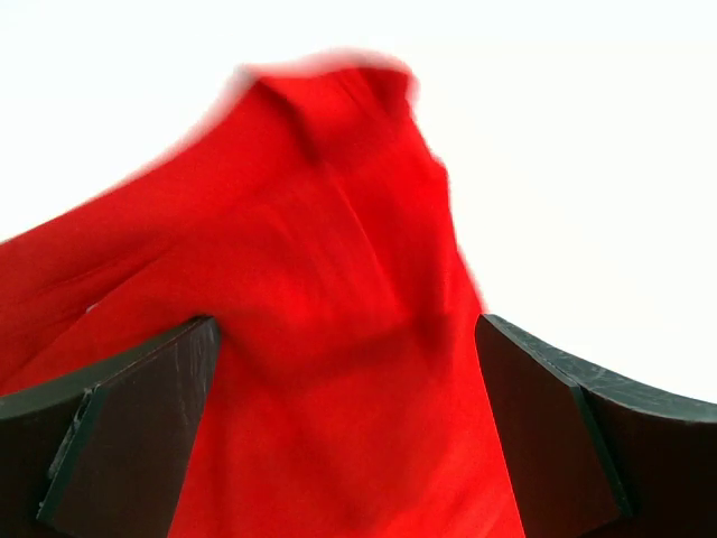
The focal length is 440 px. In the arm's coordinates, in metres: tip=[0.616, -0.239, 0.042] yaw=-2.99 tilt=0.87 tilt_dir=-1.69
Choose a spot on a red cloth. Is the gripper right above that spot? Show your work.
Red cloth: at (297, 226)
Where the gripper would land: (341, 321)
Error right in the picture ≈ -0.015 m
Error up in the picture ≈ 0.033 m
Picture right, in the arm's axes = (cos(yaw), sin(yaw)) = (cos(-2.99), sin(-2.99)) = (-0.989, -0.151)
Picture up, in the arm's axes = (-sin(yaw), cos(yaw)) = (0.151, -0.989)
Move = error right × picture right + error up × picture up = -0.015 × (-0.989, -0.151) + 0.033 × (0.151, -0.989) = (0.020, -0.030) m
Target = tip + move = (0.616, -0.239) + (0.020, -0.030) = (0.636, -0.269) m
Distance to move = √(0.020² + (-0.030)²) = 0.036 m
Lined up (within 0.02 m)? 0.036 ≥ 0.02, so no
